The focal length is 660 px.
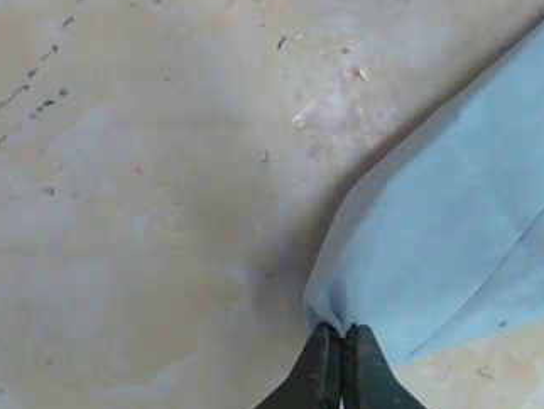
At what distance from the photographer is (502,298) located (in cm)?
16.9

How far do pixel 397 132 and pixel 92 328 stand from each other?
0.087 metres

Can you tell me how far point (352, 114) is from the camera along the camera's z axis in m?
0.163

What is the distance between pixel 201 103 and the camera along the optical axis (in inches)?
6.08

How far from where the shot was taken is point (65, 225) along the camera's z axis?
0.149 m

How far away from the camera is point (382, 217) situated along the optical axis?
15.7 cm

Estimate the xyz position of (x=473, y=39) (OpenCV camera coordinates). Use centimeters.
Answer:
(5.2, -4.3, 17.0)

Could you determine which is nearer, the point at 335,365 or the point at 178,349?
the point at 335,365

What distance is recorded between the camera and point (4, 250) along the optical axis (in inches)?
5.74

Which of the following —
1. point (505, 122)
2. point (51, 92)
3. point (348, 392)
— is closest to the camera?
point (348, 392)

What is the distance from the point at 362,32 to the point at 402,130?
2.6 centimetres

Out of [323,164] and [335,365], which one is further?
[323,164]

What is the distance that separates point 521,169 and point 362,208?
4.7cm

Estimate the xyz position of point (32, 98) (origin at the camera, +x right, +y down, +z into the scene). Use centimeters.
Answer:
(-5.0, -2.2, 14.6)

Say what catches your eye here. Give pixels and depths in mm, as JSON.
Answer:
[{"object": "small light blue cloth", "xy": [536, 198], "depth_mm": 171}]

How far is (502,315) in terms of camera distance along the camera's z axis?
6.68 inches

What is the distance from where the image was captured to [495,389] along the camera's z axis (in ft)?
0.576
